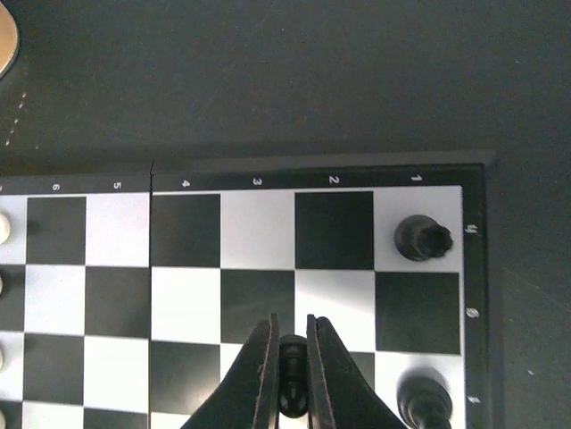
Question: Could you check which is nearer to the camera, the surface at x=87, y=137 or the surface at x=447, y=240? Answer in JSON.
Answer: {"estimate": "surface at x=447, y=240"}

Question: How far away does the surface at x=326, y=308 sit from the point where this was shot in centimetres? Answer in JSON.
Answer: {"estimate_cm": 13.9}

Question: What's the camera's distance to the surface at x=60, y=215 in centimetres? Answer in JSON.
Answer: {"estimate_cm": 16.0}

Question: In the actual world, the surface at x=326, y=308 is how far from the surface at x=69, y=339 in centimetres? Answer in JSON.
Answer: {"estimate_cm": 11.8}

Question: Give me the depth of the surface at x=162, y=36. (in centimetres) Answer in JSON.
Answer: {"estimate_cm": 17.1}

Question: Estimate the real-world distance between the surface at x=447, y=240 and the surface at x=60, y=215. (in centimetres) Answer in JSON.
Answer: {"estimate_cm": 16.3}

Question: The surface at x=162, y=36 and the surface at x=262, y=52: distance in centimetres? Answer in JSON.
Answer: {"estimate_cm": 5.2}

Question: How far does the camera sit from the surface at x=262, y=52 in centimetres? Answer in JSON.
Answer: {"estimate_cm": 16.3}

